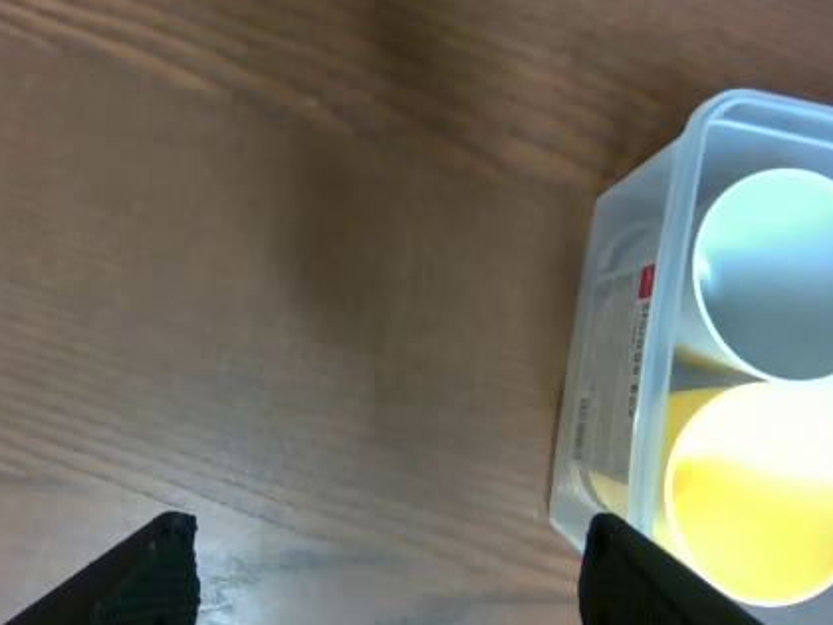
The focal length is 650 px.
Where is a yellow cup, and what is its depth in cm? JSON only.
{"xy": [764, 471], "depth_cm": 23.4}
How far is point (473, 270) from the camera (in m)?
0.301
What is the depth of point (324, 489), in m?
0.287
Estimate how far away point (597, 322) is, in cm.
26.3
